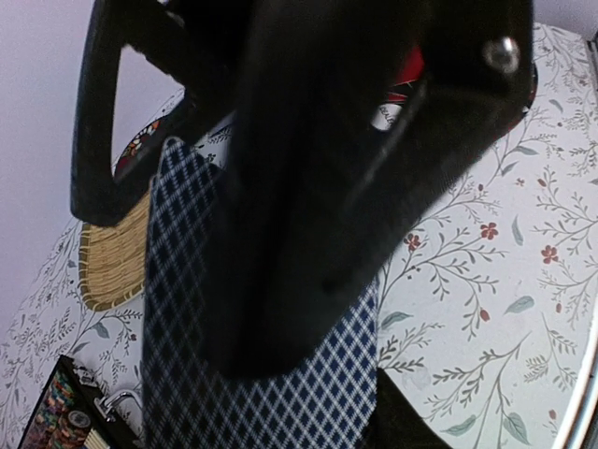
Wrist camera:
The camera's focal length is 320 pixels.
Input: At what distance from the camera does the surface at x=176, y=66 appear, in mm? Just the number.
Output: 93
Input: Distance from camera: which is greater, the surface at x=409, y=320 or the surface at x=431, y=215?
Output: surface at x=431, y=215
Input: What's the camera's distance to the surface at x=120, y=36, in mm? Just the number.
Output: 73
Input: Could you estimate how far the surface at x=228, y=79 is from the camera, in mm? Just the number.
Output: 110
